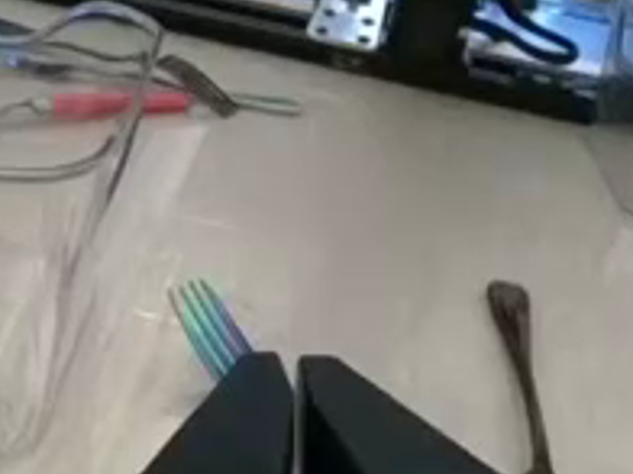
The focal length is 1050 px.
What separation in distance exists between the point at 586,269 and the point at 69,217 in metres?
0.283

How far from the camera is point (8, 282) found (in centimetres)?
44.8

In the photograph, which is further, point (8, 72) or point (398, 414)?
point (8, 72)

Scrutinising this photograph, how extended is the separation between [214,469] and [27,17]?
72.8cm

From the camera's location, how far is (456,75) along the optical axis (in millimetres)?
776

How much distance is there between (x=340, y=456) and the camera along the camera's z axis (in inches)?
3.30

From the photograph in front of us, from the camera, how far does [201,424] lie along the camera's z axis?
0.088 metres

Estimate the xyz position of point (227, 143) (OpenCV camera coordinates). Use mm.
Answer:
(-56, -57, 637)

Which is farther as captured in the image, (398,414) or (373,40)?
(373,40)

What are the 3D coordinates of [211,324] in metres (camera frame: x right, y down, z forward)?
(-0.047, 0.038, 0.453)

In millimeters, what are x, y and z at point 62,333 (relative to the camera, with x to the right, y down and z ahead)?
(-106, 40, 426)

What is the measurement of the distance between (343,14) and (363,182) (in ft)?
0.688

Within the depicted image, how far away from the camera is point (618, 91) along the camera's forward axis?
77.8 centimetres

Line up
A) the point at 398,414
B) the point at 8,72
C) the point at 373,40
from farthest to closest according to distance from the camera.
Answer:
the point at 373,40
the point at 8,72
the point at 398,414

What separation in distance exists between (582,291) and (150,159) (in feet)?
0.809

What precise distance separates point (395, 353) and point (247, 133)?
234 mm

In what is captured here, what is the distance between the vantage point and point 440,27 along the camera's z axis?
2.506ft

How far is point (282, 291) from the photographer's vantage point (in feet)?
1.633

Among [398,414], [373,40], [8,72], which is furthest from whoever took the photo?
[373,40]

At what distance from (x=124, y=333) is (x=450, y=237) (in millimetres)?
219

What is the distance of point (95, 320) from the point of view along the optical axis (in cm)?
44.0

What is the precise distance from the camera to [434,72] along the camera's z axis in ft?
2.571
